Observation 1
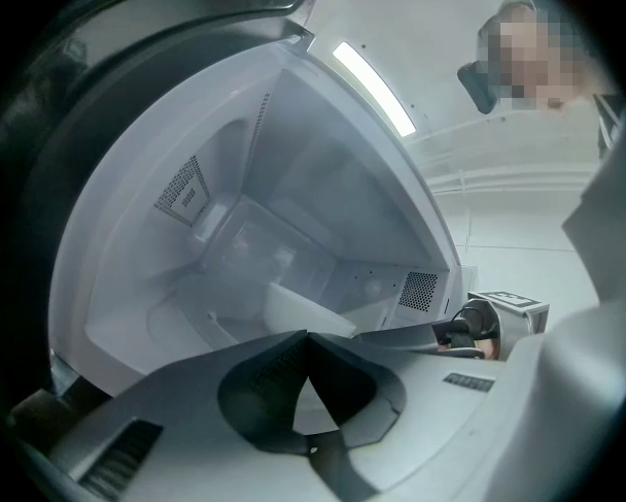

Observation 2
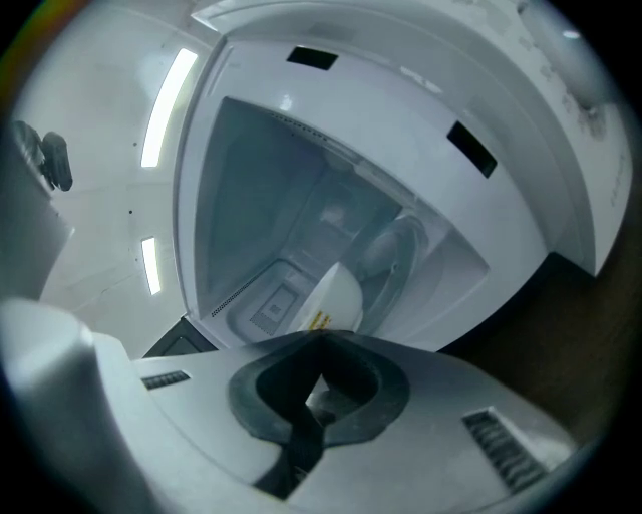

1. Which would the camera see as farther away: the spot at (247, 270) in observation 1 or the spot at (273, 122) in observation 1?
the spot at (247, 270) in observation 1
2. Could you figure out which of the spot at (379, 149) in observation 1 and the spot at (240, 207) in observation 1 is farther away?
the spot at (240, 207) in observation 1
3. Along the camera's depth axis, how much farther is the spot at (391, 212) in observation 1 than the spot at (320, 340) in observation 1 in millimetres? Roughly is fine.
58 millimetres
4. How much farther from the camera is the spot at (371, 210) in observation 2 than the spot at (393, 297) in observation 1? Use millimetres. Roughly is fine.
89 millimetres
